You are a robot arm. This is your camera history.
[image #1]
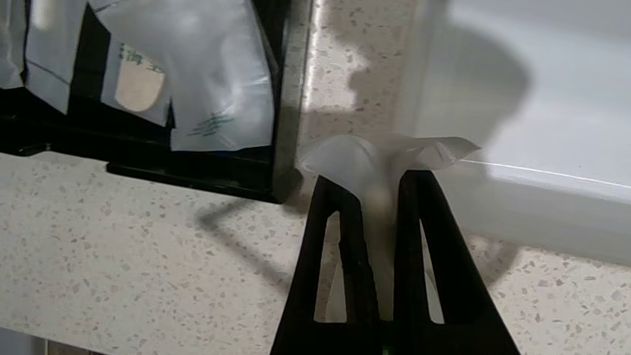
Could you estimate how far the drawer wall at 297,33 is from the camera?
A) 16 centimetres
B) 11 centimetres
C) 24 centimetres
C
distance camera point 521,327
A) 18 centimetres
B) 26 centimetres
B
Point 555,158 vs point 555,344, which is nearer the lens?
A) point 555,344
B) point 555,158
A
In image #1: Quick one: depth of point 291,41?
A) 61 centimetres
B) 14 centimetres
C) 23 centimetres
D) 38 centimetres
C
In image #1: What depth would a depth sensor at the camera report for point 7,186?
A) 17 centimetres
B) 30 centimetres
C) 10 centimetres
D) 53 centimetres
B
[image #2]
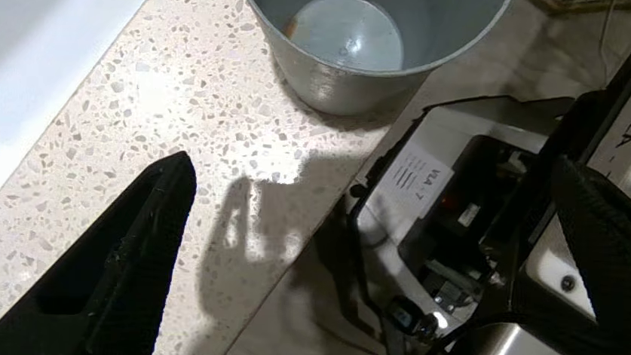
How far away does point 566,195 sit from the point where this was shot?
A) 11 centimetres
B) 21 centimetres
A
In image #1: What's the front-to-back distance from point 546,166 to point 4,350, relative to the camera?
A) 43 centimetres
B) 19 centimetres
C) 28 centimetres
C
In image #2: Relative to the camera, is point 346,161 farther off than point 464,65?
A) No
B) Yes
A
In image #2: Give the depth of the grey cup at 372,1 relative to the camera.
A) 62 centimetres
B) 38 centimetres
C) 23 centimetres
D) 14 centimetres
C
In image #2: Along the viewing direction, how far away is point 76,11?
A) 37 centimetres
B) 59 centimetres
A
